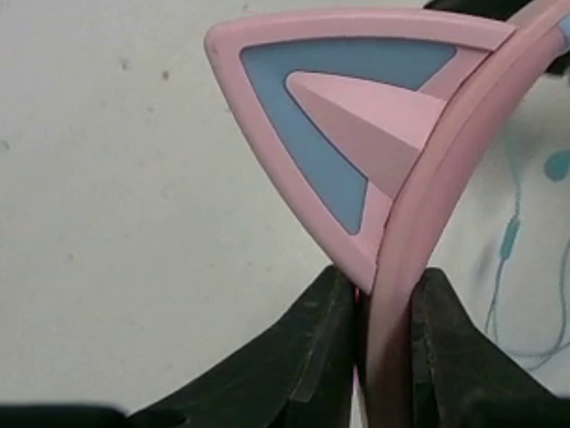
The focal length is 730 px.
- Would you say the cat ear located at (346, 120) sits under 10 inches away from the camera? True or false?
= true
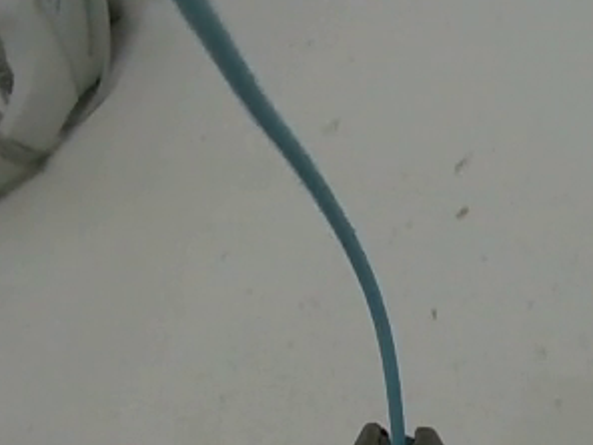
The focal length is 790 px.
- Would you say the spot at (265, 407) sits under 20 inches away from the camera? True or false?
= true
